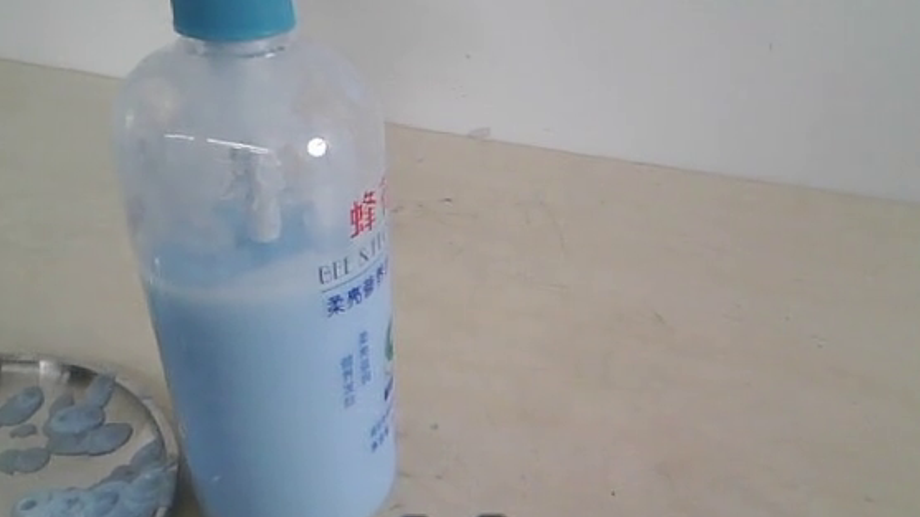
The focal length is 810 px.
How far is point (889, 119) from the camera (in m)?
0.53
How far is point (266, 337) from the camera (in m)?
0.26
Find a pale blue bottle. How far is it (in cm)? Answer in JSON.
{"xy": [251, 132], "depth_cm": 23.3}
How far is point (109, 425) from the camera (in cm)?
37.4
